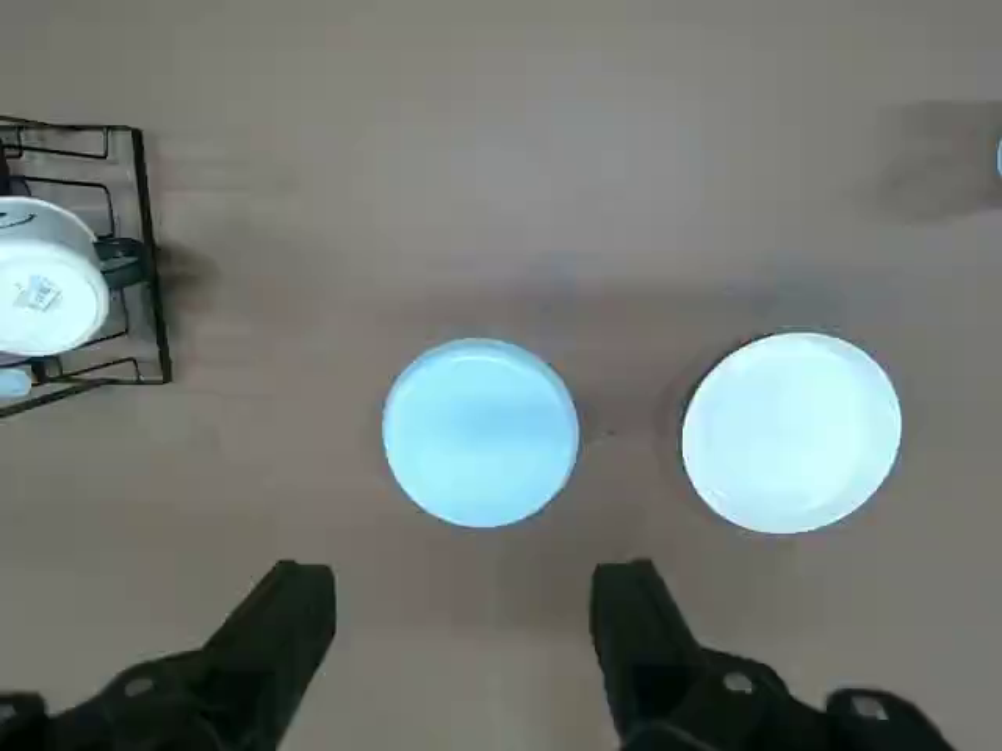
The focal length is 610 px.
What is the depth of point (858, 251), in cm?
50.4
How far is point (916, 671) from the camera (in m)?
0.597
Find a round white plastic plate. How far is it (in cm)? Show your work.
Pixel: (791, 426)
Opposite edges: (683, 433), (901, 433)
Span in pixels = 901 - 683 = 218 px
True span ≈ 18.8 cm
Distance from the camera = focal length * true span / span in pixels = 610 * 18.8 / 218 = 52.6 cm
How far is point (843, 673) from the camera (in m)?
0.603
